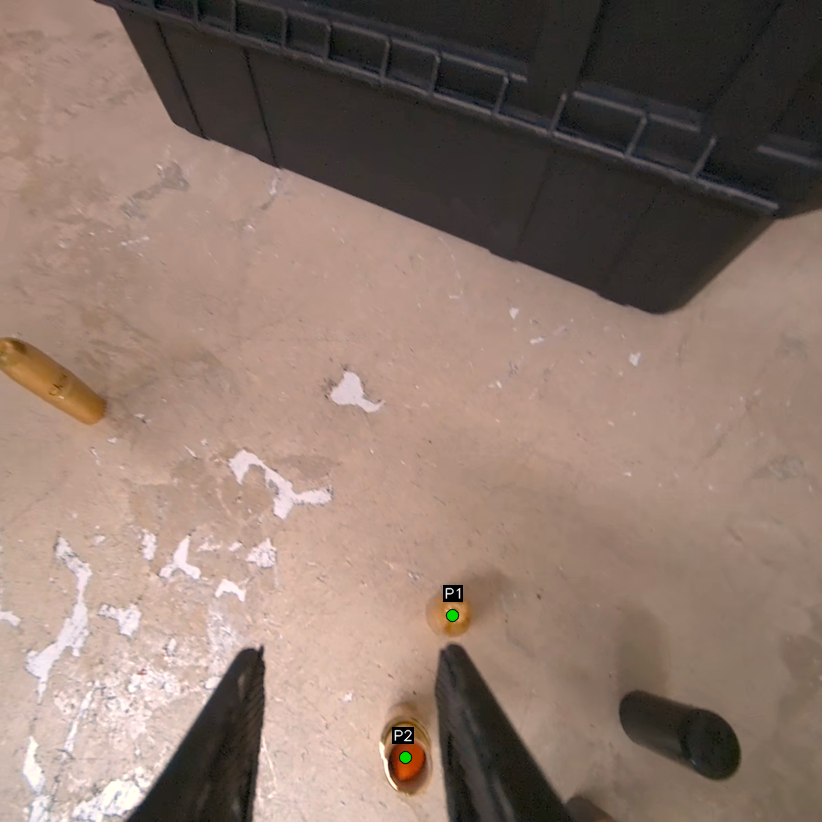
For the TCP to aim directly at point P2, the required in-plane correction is 2.0 centimeters right and 8.5 centimeters down.
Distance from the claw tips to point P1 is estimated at 10.9 centimeters.
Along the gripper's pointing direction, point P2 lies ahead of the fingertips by 3.1 centimeters.
